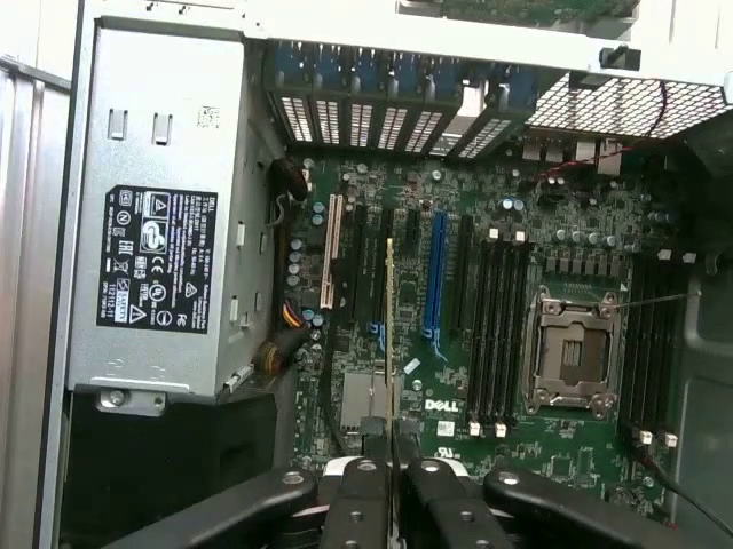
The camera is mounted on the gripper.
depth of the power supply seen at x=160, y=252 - 20 centimetres
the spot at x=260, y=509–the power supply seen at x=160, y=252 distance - 15 centimetres
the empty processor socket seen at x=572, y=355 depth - 36 centimetres
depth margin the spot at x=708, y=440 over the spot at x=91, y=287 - 13 centimetres
